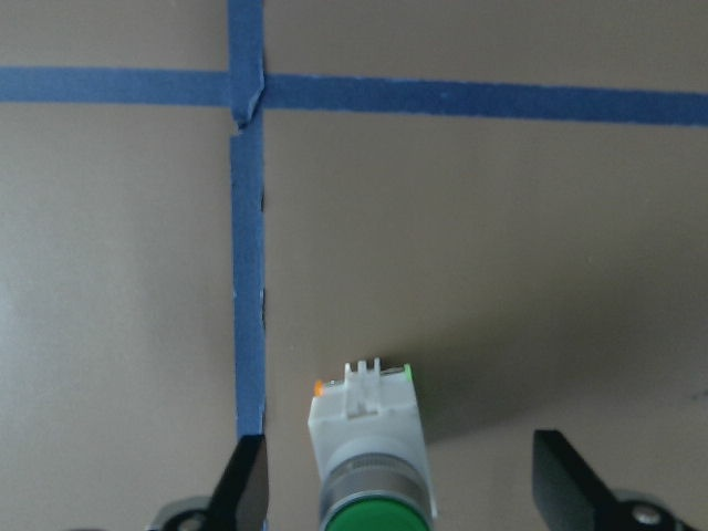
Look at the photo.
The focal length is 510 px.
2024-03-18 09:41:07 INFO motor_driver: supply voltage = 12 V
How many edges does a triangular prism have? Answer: A triangular prism has nine edges.
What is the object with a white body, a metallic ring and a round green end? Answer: It appears to be a push-button switch.
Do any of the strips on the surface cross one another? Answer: Yes, they do.
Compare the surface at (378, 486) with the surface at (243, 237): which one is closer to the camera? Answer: The surface at (378, 486).
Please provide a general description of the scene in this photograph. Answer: The photograph looks down on a plain brownish-grey surface marked with crossing strips of blue tape. A white component with a metallic ring and a green round end is near the bottom, between two dark gripper fingers. A soft shadow extends across the surface to the right of the component.
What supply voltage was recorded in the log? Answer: The recorded supply voltage was 12 V.
